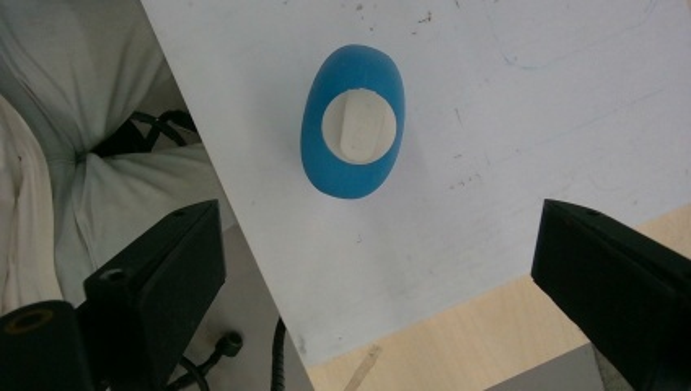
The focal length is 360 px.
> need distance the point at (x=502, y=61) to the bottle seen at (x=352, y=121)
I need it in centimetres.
27 cm
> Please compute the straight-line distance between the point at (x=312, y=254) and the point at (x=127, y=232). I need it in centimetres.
26 cm
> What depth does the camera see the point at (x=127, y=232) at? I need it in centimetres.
44 cm
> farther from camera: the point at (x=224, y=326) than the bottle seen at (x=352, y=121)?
yes
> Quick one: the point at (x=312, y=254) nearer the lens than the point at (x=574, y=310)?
no
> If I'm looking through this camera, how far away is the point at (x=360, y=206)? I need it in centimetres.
35 cm
